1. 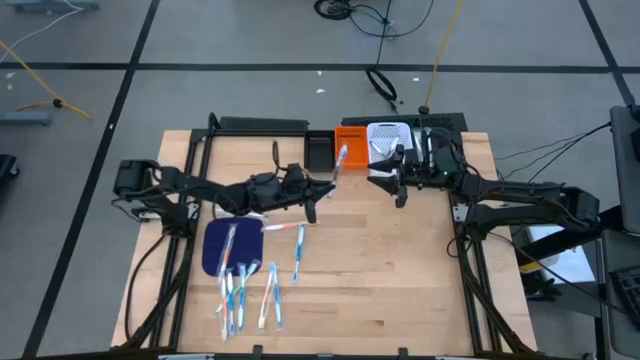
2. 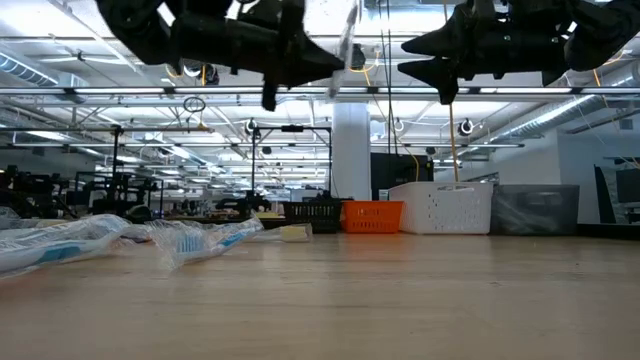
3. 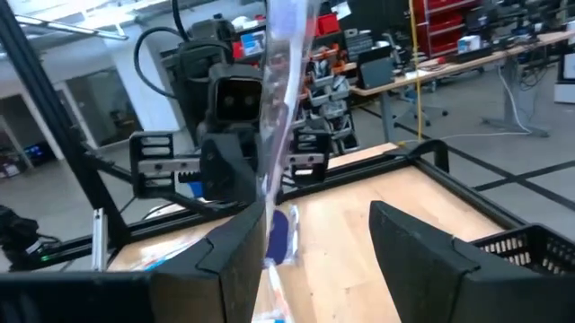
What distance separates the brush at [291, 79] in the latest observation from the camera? It's about 0.16 meters away.
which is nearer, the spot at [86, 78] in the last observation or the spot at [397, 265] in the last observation That would be the spot at [397, 265] in the last observation.
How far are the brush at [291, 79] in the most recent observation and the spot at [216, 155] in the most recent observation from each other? About 0.11 meters.
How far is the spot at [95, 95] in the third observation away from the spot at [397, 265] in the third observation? Looks like 5.67 meters.
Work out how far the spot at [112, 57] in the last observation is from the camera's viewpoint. 4.65 meters or so.
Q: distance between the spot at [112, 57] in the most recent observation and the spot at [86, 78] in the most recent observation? Straight line: 0.52 meters.
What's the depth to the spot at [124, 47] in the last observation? Approximately 4.63 meters.
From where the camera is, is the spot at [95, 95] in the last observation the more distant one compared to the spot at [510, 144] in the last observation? Yes
